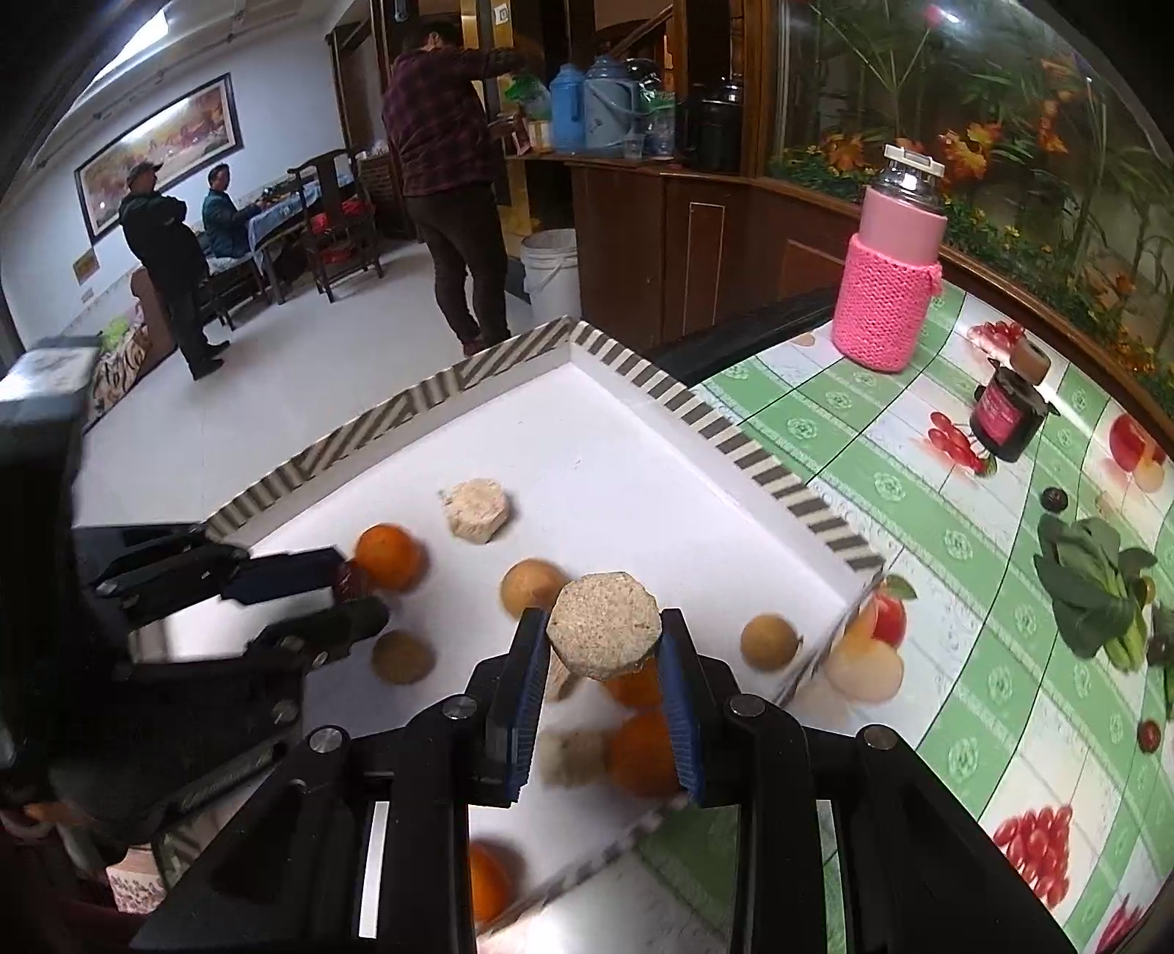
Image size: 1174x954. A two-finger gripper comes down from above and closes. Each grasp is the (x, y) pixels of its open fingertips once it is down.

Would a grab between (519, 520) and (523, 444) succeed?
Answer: No

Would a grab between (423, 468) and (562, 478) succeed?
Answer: No

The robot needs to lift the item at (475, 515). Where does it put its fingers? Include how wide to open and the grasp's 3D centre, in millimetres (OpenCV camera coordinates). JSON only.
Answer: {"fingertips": [[470, 468], [491, 573]], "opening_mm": 63, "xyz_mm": [-57, 5, 210]}

